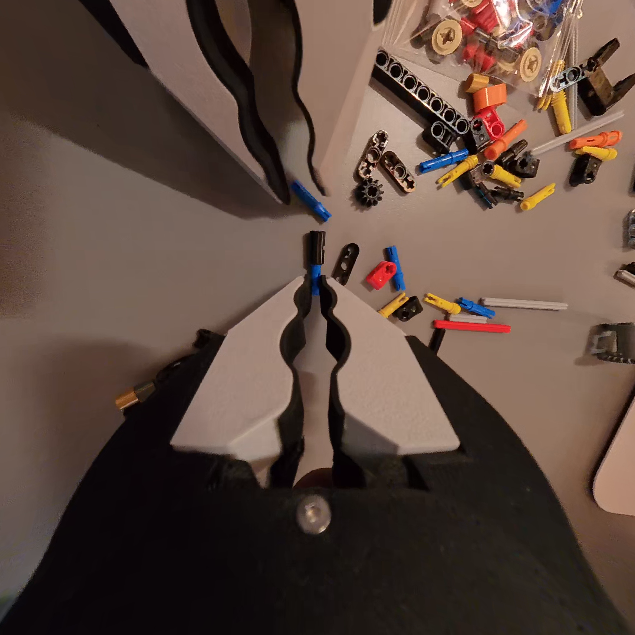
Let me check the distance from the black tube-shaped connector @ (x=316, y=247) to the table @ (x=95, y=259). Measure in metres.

0.102 m

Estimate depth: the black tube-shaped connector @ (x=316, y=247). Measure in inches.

Approximately 5.7 in.

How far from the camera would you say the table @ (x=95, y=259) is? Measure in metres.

Its depth is about 0.137 m.

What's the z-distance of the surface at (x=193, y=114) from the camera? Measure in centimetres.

Depth: 9.4 cm.

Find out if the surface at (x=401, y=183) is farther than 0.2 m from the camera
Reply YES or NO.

NO

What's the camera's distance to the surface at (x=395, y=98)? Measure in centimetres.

I'd estimate 13.9 cm.

